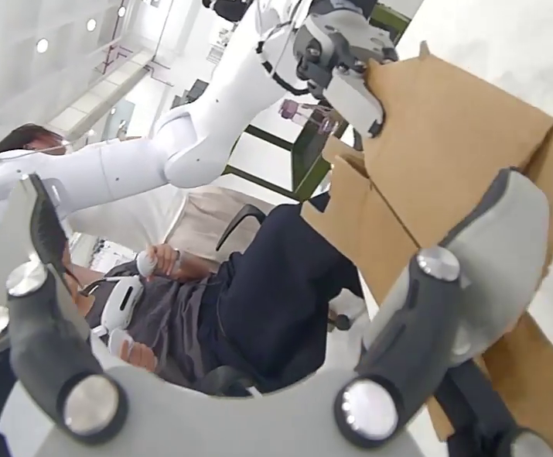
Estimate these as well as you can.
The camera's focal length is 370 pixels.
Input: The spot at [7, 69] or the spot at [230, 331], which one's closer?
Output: The spot at [230, 331]
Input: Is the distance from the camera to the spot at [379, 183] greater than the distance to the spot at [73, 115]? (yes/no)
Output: No
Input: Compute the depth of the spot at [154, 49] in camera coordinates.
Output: Approx. 6.410 meters
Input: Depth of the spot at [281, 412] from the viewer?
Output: Approx. 0.065 meters
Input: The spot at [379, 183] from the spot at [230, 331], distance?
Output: Approx. 0.758 meters
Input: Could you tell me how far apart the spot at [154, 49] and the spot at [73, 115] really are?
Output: Approx. 1.966 meters
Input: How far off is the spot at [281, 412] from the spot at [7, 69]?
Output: Approx. 6.578 meters
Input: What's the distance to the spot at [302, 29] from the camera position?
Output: Approx. 0.265 meters
